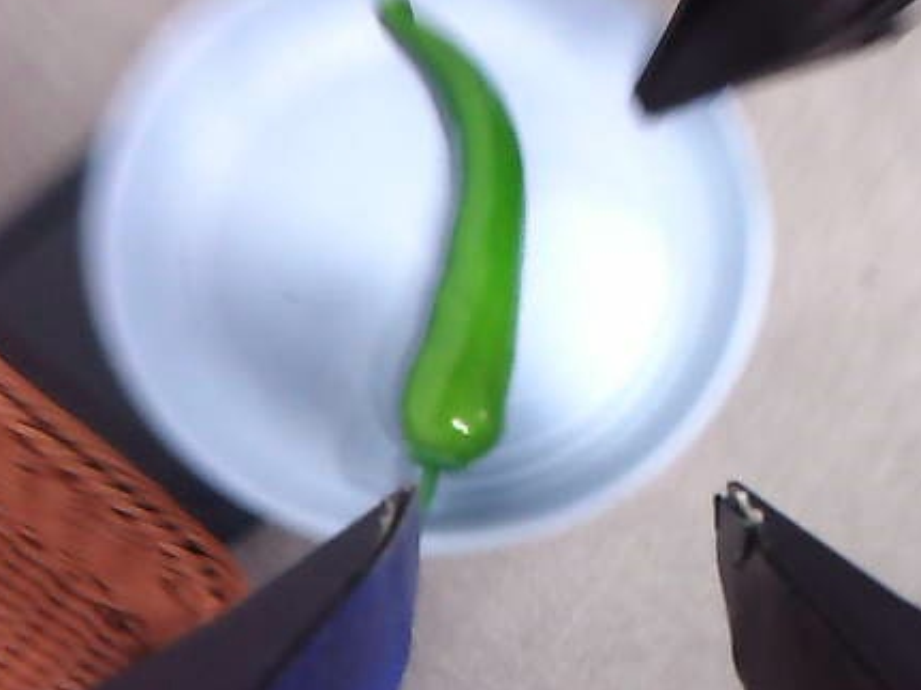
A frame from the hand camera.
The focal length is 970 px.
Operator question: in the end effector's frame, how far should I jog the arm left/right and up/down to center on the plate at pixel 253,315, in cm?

left: 12.4, down: 5.9

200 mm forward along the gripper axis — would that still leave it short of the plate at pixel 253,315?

yep

